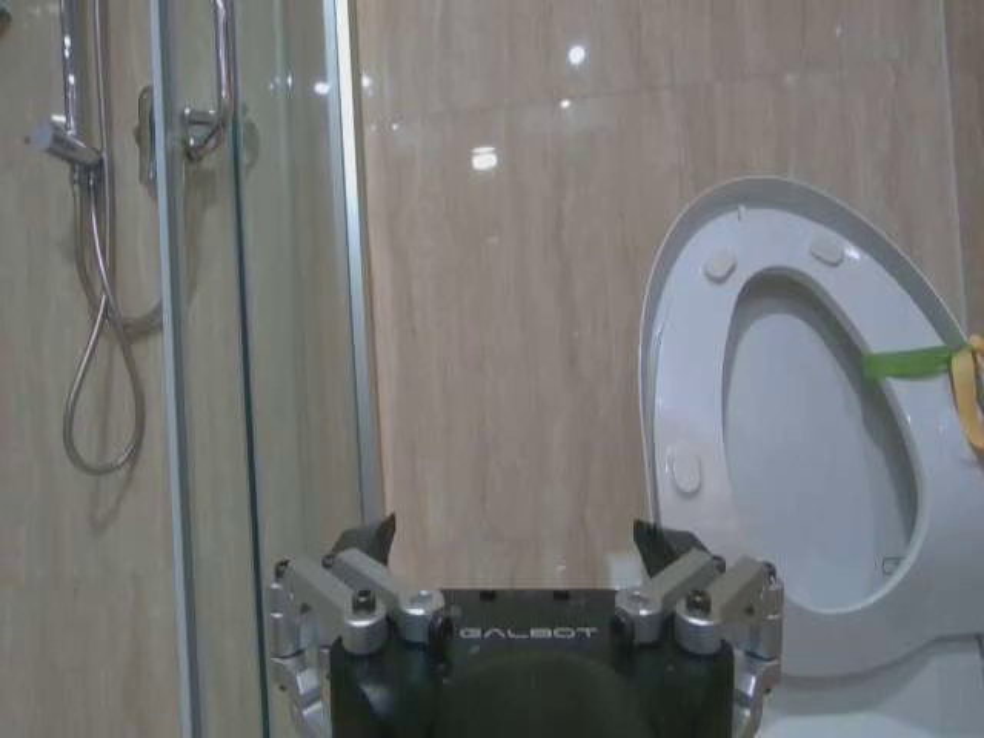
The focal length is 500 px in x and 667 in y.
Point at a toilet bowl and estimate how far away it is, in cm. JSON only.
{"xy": [804, 465], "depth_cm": 59.8}
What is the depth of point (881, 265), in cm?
60.1
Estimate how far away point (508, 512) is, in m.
0.82
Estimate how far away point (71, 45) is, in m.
0.86
